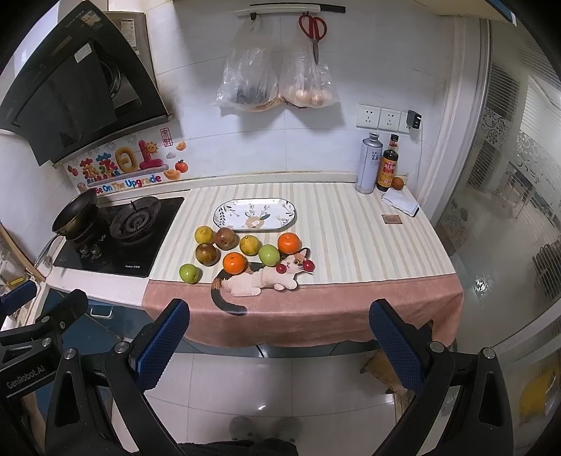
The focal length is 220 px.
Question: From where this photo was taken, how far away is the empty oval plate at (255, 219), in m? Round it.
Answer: 0.74m.

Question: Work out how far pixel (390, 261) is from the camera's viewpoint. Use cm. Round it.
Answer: 60cm.

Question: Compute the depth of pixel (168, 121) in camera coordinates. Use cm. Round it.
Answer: 61cm.

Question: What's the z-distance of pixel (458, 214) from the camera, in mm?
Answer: 658mm.

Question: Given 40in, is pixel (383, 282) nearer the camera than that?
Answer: Yes.

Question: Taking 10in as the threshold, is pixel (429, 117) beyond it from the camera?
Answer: Yes.

